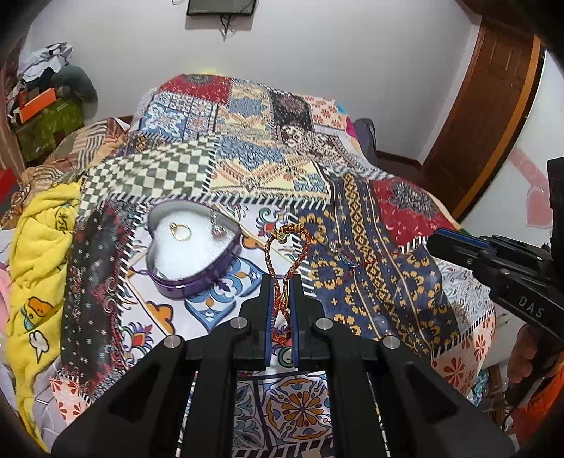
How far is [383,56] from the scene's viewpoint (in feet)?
3.632

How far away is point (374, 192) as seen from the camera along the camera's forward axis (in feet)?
1.137

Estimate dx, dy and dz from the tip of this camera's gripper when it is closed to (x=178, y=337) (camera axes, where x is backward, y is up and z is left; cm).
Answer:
(6.4, -0.6, 3.9)

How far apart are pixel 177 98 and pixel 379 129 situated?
5.578ft

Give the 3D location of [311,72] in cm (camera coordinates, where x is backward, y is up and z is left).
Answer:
(-120.7, 106.7, -19.4)

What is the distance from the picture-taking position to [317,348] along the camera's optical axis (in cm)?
6.9

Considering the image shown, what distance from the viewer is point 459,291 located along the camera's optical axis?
20.7 cm

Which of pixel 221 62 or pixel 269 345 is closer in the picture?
pixel 269 345

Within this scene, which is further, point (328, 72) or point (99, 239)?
point (328, 72)

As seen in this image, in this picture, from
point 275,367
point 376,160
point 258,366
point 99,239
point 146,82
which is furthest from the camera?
point 376,160

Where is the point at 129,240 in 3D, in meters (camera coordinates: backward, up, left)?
(-0.203, -0.015, 0.177)

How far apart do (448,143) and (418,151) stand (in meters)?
0.416

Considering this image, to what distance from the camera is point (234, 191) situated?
10.75 inches

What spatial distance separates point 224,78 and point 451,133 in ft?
6.471

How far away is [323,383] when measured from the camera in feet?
0.487

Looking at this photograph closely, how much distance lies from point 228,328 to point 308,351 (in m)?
0.032

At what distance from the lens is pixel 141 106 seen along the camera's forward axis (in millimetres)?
476

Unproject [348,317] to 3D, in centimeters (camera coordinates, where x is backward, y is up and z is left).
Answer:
(-20.7, -9.6, -6.8)

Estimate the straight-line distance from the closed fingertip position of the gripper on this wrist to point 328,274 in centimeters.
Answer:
12.1

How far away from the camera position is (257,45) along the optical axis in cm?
100.8

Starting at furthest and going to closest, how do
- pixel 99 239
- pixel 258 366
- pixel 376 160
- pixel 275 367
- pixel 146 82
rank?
pixel 376 160, pixel 146 82, pixel 99 239, pixel 275 367, pixel 258 366

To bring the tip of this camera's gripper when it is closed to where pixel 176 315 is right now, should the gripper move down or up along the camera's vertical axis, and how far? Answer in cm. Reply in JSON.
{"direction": "down", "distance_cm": 4.4}

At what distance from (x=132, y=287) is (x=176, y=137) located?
42.2cm

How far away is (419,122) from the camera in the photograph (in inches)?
62.69

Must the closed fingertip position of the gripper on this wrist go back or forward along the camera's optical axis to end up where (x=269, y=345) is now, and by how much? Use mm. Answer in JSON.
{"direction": "back", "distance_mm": 57}

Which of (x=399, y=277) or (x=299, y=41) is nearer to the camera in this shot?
(x=399, y=277)

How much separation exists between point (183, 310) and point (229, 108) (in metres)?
0.615
